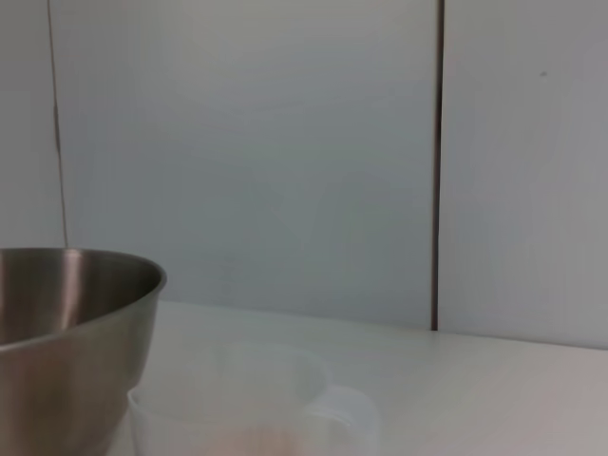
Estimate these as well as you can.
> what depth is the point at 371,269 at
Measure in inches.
roughly 19.7 in
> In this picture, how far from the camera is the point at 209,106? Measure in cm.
roughly 53.0 cm
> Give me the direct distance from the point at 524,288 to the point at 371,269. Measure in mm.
roughly 124 mm
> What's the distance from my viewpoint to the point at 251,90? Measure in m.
roughly 0.510 m
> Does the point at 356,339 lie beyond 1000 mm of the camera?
nope
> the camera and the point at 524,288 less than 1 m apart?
yep
